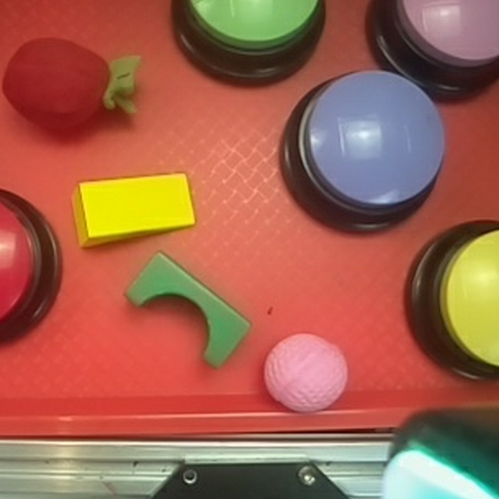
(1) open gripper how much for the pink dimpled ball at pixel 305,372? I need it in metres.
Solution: 0.043 metres
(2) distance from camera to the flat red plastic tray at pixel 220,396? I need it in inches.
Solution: 11.5 inches
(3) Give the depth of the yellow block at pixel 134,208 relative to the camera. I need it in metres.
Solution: 0.289 metres
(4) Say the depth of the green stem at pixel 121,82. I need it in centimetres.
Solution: 28.1 centimetres
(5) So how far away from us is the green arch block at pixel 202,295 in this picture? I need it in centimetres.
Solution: 28.3 centimetres
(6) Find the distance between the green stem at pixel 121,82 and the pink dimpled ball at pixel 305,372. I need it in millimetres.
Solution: 179 millimetres
